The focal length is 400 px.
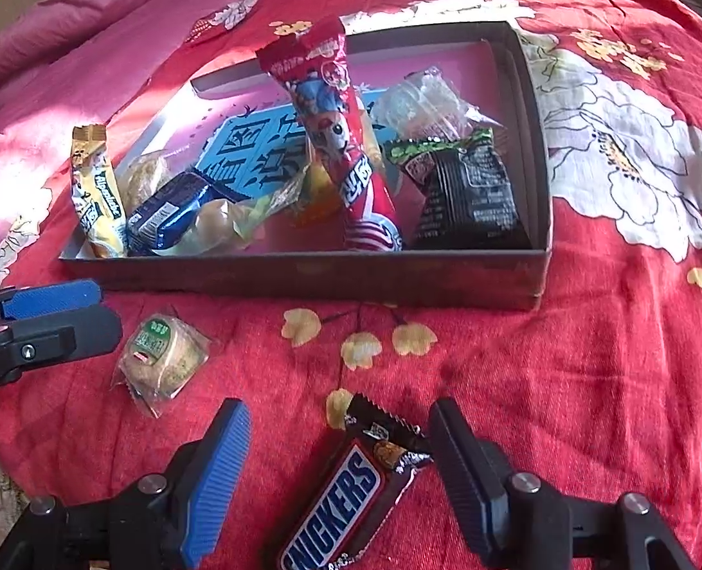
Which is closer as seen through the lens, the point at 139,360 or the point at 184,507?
the point at 184,507

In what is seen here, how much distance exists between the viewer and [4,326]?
0.099 metres

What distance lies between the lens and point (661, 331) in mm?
119

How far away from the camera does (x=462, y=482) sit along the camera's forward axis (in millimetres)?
80

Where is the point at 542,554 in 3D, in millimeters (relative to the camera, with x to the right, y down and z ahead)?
(34, 46, 50)

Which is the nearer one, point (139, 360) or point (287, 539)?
point (287, 539)

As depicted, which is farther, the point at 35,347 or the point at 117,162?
the point at 117,162

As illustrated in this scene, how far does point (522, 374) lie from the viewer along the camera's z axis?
0.129 metres

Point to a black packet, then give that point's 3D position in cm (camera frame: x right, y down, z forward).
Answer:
(466,196), at (4.5, -3.5, 14.7)

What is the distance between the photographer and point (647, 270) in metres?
0.131

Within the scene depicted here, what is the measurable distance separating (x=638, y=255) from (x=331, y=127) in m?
0.141

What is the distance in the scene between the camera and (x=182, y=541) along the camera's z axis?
0.058 metres

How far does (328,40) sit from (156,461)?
0.657ft

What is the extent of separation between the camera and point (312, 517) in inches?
4.86

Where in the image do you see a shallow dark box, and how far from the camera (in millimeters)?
(308, 273), 165 millimeters

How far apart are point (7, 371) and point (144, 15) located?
2.453 ft

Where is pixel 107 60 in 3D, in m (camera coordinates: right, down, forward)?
(-0.364, -0.347, 0.441)

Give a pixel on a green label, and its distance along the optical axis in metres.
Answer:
(157, 333), 0.177 metres

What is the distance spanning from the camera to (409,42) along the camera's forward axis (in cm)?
27.1

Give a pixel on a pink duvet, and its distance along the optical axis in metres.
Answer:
[103,22], 0.562 metres

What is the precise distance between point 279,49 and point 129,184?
0.561 feet
